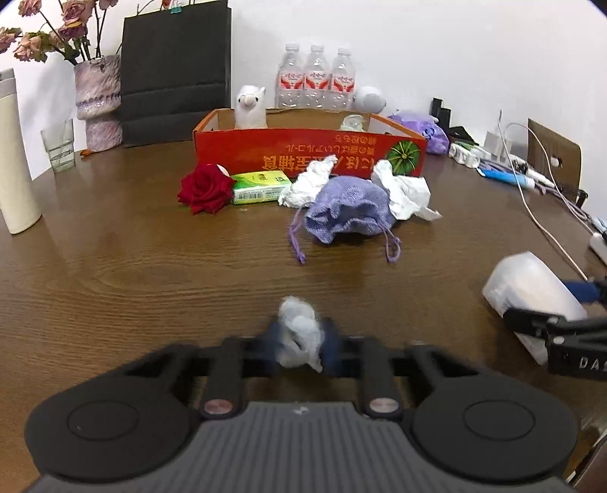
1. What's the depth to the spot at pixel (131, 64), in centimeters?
roughly 42.3 cm
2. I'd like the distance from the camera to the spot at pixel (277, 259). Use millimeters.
roughly 227 mm
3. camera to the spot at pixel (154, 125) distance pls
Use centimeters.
roughly 51.4 cm
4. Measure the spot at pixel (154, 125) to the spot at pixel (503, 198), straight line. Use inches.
roughly 28.1 in
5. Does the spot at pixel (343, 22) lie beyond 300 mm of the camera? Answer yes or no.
yes
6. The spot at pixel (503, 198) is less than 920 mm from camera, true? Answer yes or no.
yes
